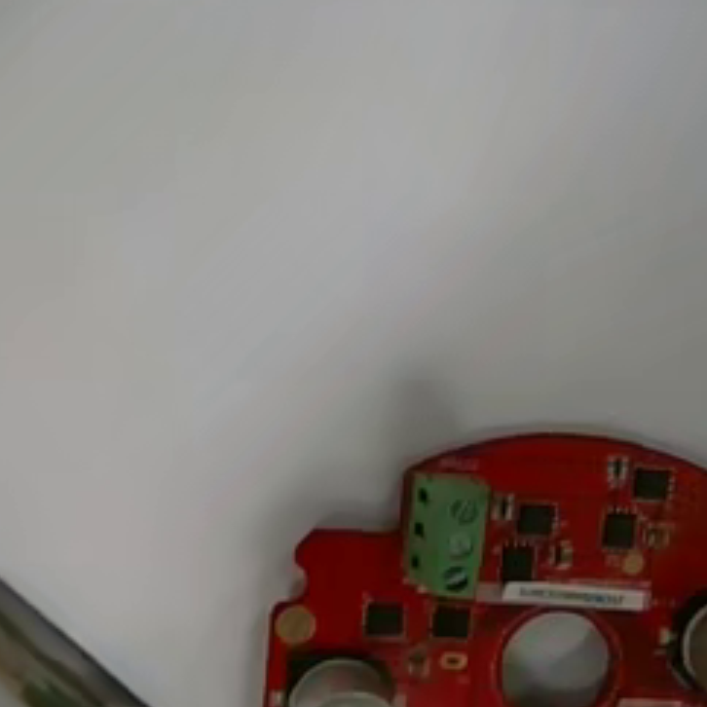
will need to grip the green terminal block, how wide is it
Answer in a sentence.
I'd say 12 millimeters.
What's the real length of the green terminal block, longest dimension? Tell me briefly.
Best guess, 18 millimeters.
